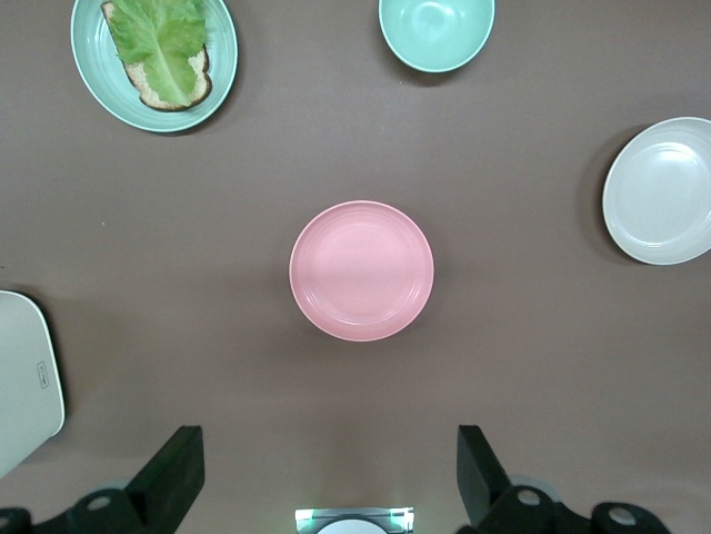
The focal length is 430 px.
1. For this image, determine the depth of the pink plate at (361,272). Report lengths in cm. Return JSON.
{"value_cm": 61}
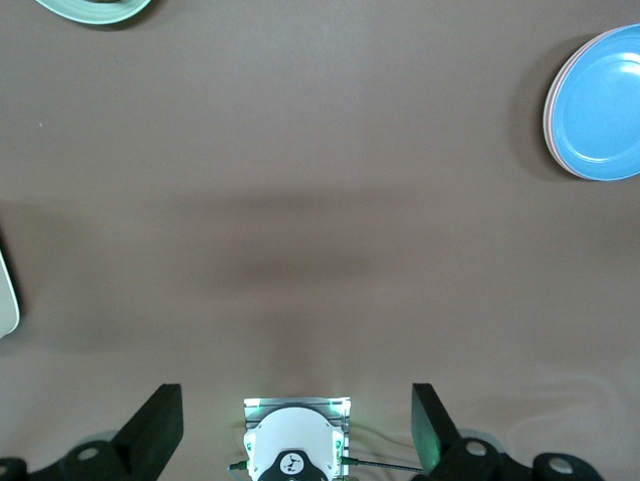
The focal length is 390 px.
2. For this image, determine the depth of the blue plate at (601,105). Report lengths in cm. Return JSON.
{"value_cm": 54}
